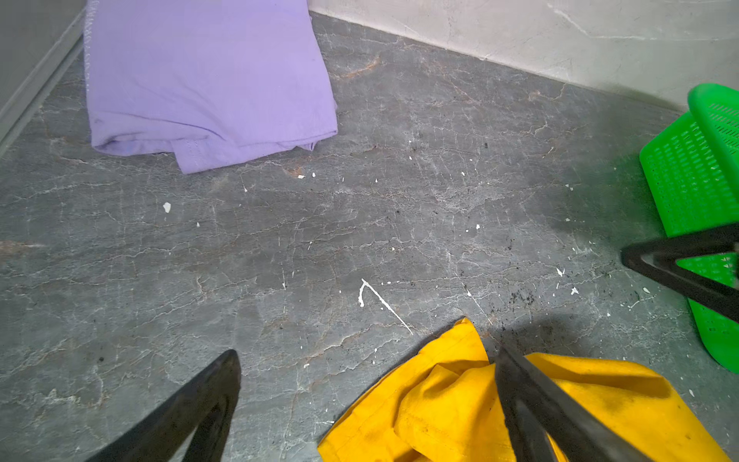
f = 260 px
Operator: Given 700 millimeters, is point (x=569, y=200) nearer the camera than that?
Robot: yes
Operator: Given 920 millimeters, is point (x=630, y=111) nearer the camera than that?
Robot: yes
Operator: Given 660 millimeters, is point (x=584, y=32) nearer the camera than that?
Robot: yes
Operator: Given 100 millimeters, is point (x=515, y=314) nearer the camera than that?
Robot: no
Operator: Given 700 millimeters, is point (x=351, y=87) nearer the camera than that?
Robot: yes
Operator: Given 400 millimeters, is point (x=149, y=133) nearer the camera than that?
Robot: yes
